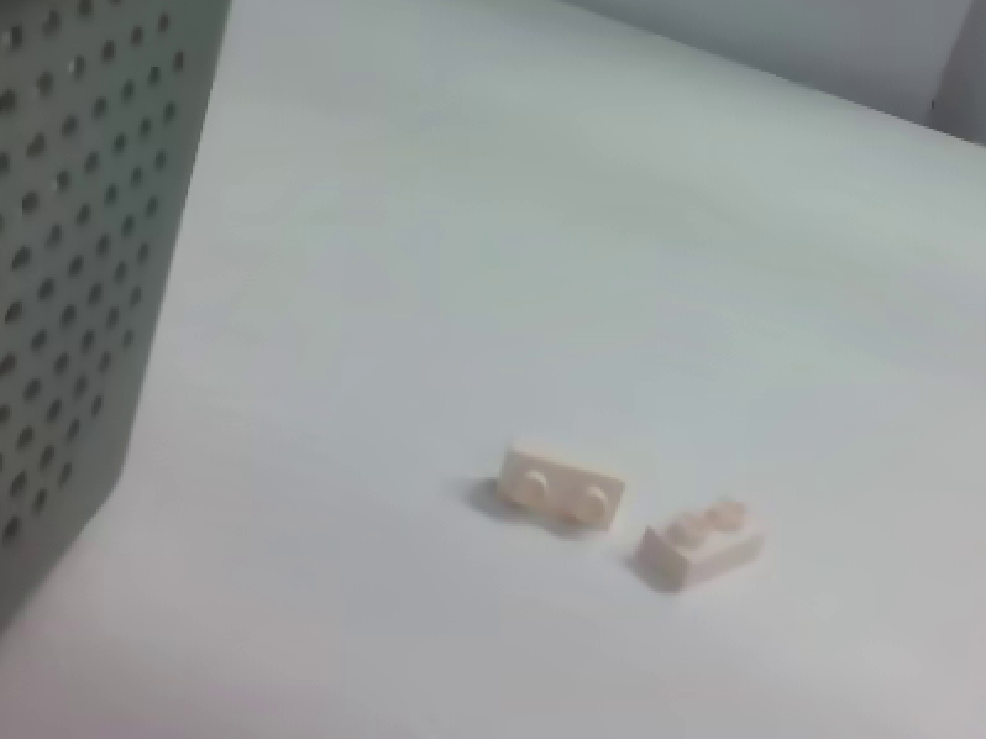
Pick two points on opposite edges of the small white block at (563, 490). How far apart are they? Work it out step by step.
True span ≈ 3.0 cm
Edge pixels: (502, 470), (615, 507)
Span in pixels = √((615 − 502)² + (507 − 470)²) = 119 px
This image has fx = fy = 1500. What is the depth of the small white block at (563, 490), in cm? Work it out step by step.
Distance = focal length × true span ÷ span in pixels = 1500 × 3.0 ÷ 119 = 37.8 cm
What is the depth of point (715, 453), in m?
0.437
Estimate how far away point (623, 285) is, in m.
0.522
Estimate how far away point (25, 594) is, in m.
0.298
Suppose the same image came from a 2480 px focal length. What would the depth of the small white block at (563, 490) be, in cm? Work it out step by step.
Distance = focal length × true span ÷ span in pixels = 2480 × 3.0 ÷ 119 = 62.5 cm
